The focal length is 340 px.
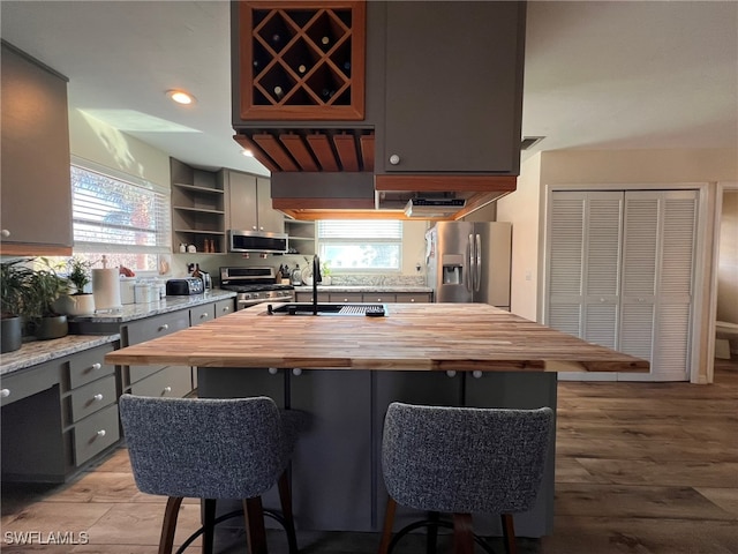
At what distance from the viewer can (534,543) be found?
5.04ft

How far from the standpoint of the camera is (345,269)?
488 centimetres

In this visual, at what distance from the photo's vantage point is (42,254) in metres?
1.98

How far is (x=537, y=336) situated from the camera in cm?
151

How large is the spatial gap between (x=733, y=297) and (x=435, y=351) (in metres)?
5.80

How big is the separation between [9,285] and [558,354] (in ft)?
8.77

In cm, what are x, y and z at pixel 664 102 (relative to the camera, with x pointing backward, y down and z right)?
(-233, -120, 204)

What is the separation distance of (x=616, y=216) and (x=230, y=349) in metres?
3.71

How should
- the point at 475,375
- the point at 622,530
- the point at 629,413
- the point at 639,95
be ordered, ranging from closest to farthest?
the point at 475,375
the point at 622,530
the point at 639,95
the point at 629,413

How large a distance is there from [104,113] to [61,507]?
2625 millimetres

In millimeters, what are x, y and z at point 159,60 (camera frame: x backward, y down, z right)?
(-1855, -1189, -1151)

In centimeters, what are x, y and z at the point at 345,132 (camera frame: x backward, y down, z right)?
(-157, -67, -11)

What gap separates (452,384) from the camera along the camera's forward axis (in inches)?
56.2

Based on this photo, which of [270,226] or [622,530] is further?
[270,226]

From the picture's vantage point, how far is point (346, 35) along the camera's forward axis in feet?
4.80

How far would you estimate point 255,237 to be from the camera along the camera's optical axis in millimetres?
4227

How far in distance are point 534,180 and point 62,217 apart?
154 inches

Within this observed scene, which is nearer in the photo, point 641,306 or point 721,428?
point 721,428

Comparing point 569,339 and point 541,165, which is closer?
point 569,339

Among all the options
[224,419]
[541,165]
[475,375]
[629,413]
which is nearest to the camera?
[224,419]

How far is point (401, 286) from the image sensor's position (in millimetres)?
4590

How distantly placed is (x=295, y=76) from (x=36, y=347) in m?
1.96

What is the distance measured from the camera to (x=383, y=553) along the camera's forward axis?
1166mm
